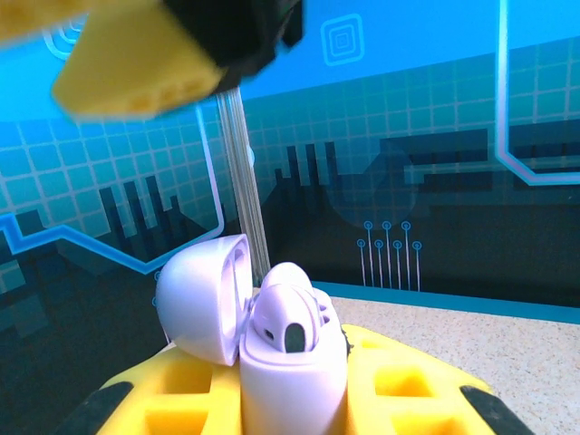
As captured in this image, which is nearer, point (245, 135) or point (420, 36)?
point (420, 36)

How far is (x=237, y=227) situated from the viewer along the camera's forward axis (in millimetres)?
804

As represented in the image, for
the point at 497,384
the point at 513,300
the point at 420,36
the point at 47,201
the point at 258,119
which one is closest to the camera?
the point at 497,384

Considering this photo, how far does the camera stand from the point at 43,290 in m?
0.456

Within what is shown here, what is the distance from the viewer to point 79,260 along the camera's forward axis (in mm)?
496

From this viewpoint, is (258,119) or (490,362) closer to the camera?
(490,362)

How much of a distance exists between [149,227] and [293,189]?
0.993ft

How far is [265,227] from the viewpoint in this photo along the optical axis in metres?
0.825

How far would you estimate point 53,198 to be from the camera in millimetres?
469

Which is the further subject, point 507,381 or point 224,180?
point 224,180

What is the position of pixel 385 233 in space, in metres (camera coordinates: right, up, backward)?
(0.187, -0.032, -0.688)

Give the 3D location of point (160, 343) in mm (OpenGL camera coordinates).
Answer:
(-227, -221, -616)

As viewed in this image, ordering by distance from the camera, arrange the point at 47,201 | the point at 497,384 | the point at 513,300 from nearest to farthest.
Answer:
the point at 497,384, the point at 47,201, the point at 513,300

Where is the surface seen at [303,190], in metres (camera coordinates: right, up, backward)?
(0.028, 0.055, -0.747)

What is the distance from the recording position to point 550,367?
1.466ft

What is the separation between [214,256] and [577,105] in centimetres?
62.2

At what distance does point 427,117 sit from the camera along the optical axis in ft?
1.938

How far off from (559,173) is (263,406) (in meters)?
0.632

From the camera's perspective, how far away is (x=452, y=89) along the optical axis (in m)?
0.560

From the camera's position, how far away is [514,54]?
0.509 meters

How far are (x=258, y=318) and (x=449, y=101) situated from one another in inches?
23.76

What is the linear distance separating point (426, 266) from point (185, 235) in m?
0.462

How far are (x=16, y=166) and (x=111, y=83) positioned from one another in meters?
0.406
